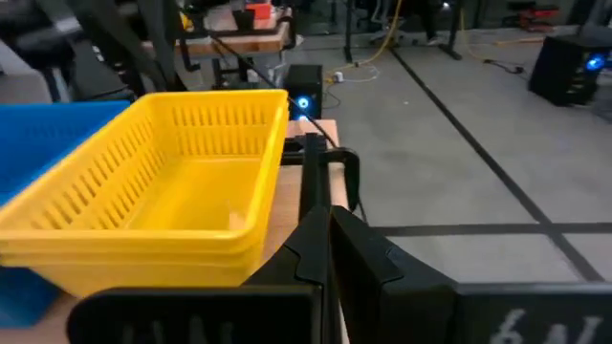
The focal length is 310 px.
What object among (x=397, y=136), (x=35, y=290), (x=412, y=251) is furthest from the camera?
(x=397, y=136)

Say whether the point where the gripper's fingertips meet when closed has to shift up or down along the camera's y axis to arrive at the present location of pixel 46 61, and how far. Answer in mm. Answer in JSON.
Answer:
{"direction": "up", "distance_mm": 115}

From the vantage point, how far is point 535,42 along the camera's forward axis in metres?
4.13

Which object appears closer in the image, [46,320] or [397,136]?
[46,320]

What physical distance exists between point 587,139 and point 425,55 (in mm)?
2351

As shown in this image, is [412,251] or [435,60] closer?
[412,251]

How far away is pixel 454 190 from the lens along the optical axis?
172.5 cm

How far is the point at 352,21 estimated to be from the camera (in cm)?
425.1

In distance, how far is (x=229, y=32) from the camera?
5.071ft

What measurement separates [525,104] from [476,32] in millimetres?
2289

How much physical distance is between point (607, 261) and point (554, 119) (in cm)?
154.2

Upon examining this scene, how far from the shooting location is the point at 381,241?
0.08 metres

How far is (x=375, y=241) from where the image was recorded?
0.253ft

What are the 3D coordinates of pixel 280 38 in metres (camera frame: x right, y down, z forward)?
(-0.118, -0.651, 1.502)

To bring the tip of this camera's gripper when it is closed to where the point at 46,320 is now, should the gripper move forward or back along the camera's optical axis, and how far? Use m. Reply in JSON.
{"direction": "forward", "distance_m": 0.060}

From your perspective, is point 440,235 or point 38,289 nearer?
point 38,289

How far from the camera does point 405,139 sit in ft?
7.32

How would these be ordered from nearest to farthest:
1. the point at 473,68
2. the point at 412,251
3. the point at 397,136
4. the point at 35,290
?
the point at 35,290
the point at 412,251
the point at 397,136
the point at 473,68

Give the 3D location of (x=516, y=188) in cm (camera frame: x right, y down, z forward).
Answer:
(118.6, 9.0, 172.2)

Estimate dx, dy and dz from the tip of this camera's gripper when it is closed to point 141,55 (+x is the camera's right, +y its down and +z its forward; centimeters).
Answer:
(-14.1, -11.2, 13.6)

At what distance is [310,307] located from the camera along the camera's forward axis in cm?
3.4

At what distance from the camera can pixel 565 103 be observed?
263.4 centimetres

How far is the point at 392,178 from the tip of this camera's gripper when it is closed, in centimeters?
181.1

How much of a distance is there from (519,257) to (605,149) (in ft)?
4.52

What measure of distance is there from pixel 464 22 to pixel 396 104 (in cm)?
262.2

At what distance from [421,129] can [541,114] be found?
1068 mm

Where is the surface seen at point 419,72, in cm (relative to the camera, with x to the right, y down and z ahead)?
(130.5, -114.8, 352.6)
